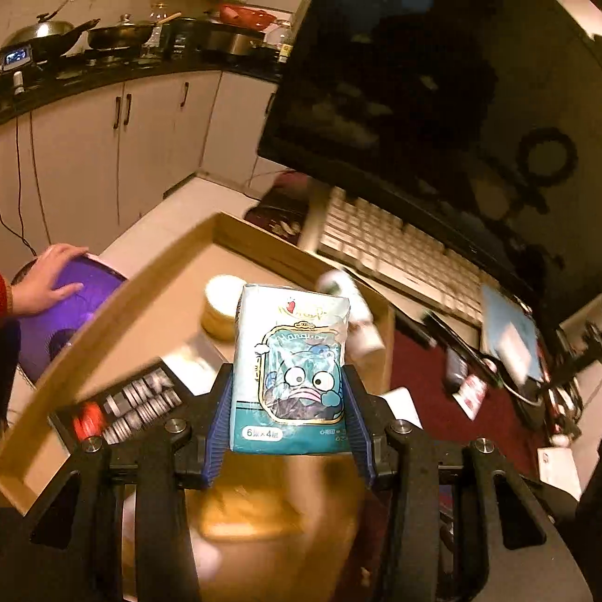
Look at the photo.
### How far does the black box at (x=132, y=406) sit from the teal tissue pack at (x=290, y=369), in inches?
It's about 3.9 in.

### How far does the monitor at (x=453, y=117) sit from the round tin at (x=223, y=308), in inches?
It's about 13.5 in.

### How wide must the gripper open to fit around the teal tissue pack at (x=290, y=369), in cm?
4.4 cm

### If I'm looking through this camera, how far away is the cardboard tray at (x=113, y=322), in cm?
Estimated at 17.9 cm.

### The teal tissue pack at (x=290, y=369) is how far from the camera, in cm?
Close to 11.1 cm.

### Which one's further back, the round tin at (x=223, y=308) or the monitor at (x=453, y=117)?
It would be the monitor.

